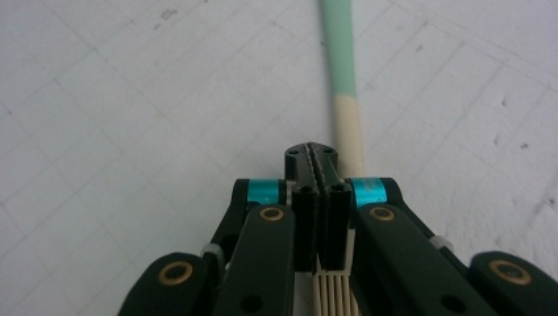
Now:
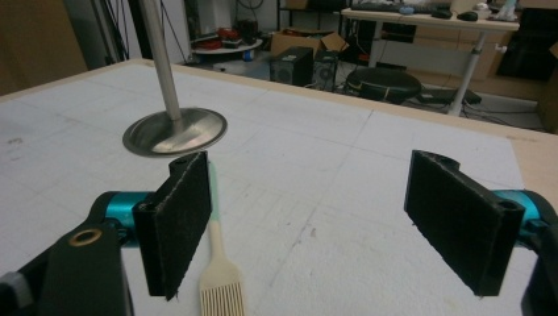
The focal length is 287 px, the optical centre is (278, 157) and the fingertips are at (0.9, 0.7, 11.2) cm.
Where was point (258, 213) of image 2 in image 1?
[450, 102]
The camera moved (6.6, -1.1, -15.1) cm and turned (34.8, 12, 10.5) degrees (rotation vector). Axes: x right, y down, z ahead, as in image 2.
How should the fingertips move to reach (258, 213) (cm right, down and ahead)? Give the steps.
Same point in image 1: (450, 102)
Lens distortion: small
Corrected for the turn = (450, 102) rotated by (-34.8, -12, -10.5) degrees = (385, 256)
Parallax in x = 385 − 258 = 127 px
Pixels from centre = 385 − 278 = 107 px
Depth = (focal length × move right − pixels from centre × move ahead) / parallax = (287 × 6.6 − 107 × (-15.1)) / 127 = (1894.2 − (-1615.7)) / 127 = 3509.9 / 127 = 27.6 cm
Right of the camera = (x − centre x) × depth / focal length = (258 − 278) × 27.6 / 287 = -1.9 cm
Down from the camera = (y − centre y) × depth / focal length = (213 − 157) × 27.6 / 287 = 5.4 cm
From the fingertips = (right, down, depth) − fingertips = (-1.9, 5.4, 27.6) − (0.9, 0.7, 11.2) = (-2.8, 4.7, 16.4) cm
Between the fingers? no
